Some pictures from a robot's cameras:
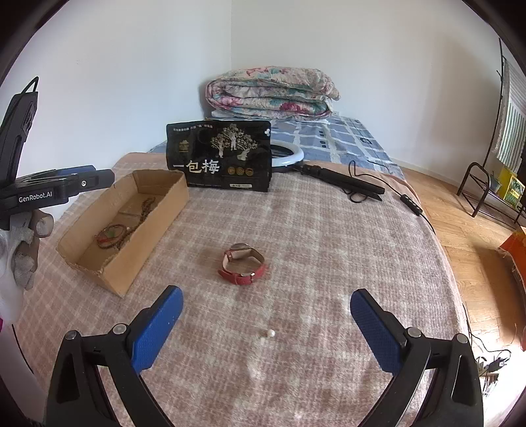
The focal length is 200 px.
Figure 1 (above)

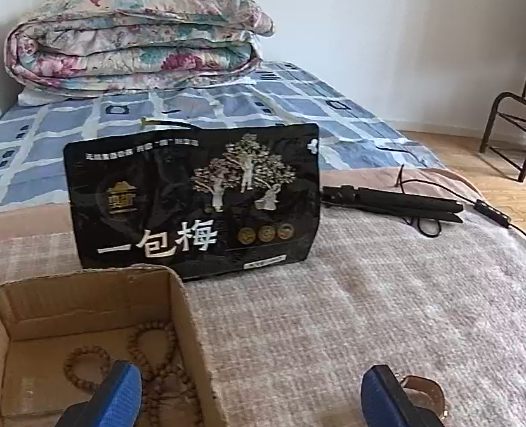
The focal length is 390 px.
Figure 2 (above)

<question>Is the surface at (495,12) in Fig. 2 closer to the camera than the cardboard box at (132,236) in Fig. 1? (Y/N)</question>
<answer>N</answer>
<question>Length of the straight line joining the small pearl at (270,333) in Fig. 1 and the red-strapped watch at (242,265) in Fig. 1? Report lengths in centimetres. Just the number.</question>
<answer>10.9</answer>
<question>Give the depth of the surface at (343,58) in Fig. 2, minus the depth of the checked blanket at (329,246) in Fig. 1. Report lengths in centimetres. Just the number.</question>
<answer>134.2</answer>
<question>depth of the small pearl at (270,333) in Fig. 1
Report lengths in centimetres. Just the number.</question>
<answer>21.0</answer>
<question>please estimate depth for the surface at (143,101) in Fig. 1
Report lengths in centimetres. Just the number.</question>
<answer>59.1</answer>
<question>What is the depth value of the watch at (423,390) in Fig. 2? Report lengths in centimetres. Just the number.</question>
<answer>27.4</answer>
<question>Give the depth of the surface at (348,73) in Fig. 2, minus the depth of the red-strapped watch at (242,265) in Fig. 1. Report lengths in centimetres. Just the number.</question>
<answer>141.5</answer>
